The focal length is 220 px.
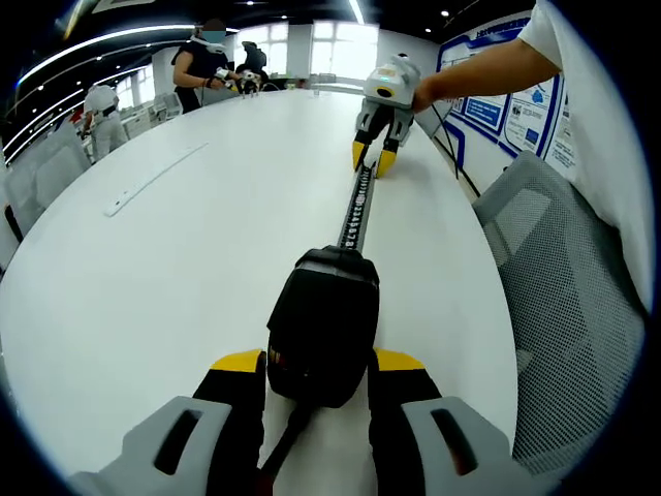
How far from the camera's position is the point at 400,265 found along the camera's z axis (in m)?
0.215

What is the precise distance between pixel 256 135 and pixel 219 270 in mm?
420

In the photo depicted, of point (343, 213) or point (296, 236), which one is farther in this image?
point (343, 213)

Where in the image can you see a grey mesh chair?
[559,299]

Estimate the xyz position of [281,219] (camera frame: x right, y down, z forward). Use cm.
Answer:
(-5.1, -3.7, 24.8)

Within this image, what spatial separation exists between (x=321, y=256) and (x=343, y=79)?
5870 millimetres

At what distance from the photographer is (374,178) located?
33.6 cm

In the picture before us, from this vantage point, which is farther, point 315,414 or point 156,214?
point 156,214

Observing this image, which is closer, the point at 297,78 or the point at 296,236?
the point at 296,236

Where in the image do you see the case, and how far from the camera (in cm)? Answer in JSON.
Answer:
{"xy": [323, 322], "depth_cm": 7.7}

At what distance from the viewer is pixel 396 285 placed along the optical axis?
197 mm

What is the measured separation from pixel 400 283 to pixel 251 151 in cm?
37.8

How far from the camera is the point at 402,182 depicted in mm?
344

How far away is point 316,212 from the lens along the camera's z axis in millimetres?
263

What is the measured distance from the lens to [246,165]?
34.5 centimetres

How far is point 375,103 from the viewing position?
0.291 m

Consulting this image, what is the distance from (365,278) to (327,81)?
560.7cm

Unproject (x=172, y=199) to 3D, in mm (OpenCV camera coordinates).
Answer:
(-232, -78, 266)

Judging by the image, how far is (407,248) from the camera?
233 mm
